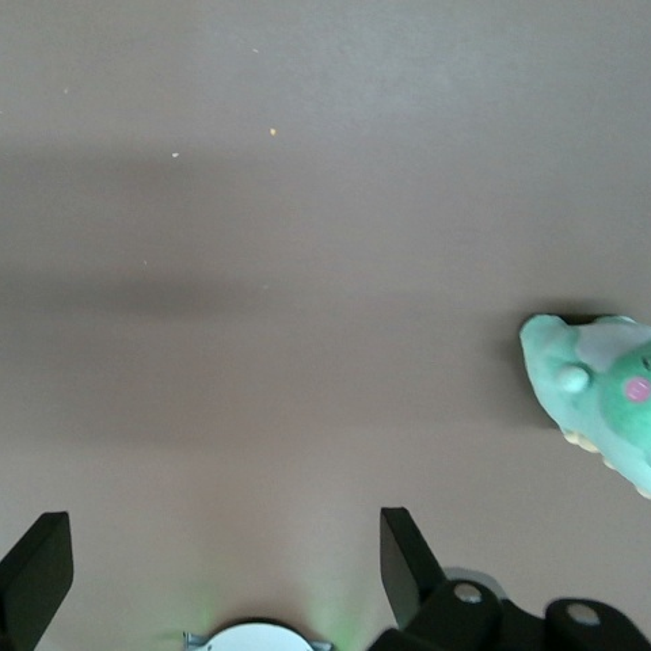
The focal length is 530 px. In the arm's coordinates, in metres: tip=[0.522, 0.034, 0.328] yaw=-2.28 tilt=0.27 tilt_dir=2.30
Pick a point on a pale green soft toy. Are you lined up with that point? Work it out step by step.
Pale green soft toy: pixel (612, 379)
Spot straight below the gripper: (257, 259)
Gap right in the image ≈ 0.259 m
Gap up in the image ≈ -0.060 m
Image right, in the arm's axes = (cos(yaw), sin(yaw)) = (cos(-2.28), sin(-2.28)) = (-0.651, -0.759)
Image up, in the arm's axes = (-sin(yaw), cos(yaw)) = (0.759, -0.651)
Move = gap right × image right + gap up × image up = 0.259 × (-0.651, -0.759) + (-0.060) × (0.759, -0.651) = (-0.214, -0.158) m
New position = tip + move = (0.522, 0.034) + (-0.214, -0.158) = (0.308, -0.124) m
Distance to move = √((-0.214)² + (-0.158)²) = 0.266 m
Lined up (within 0.02 m)? 0.266 ≥ 0.02, so no
